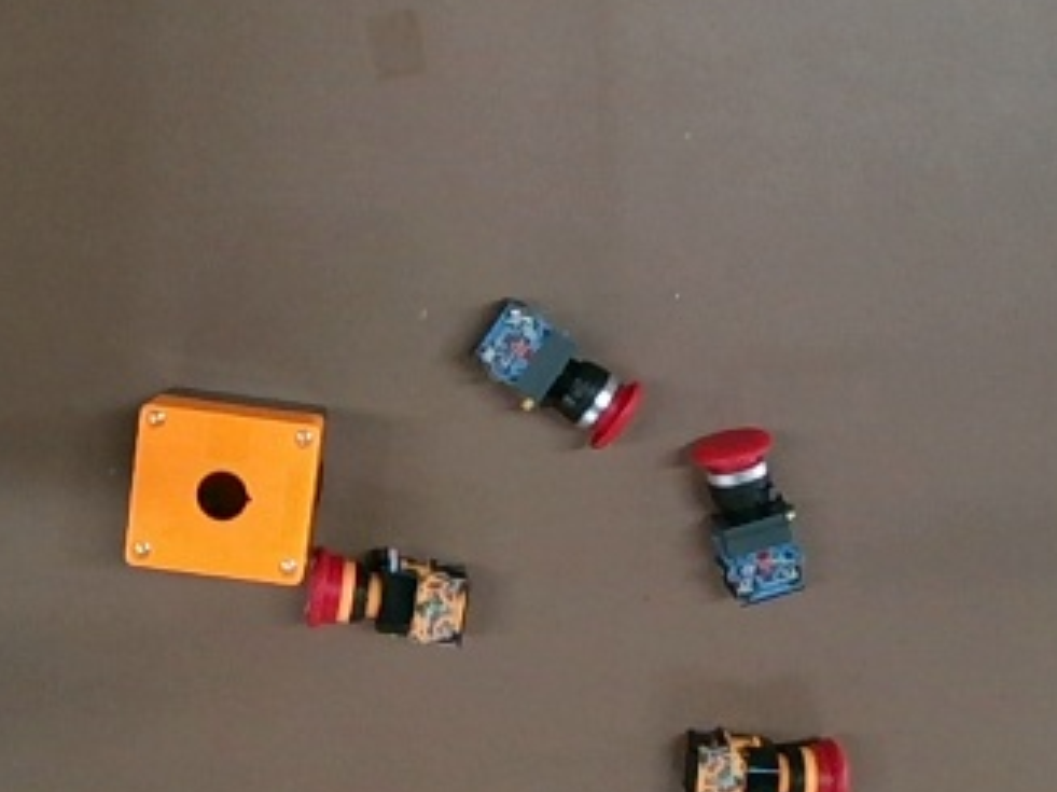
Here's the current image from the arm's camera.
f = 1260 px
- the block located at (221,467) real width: 7.9 cm.
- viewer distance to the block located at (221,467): 53.8 cm.
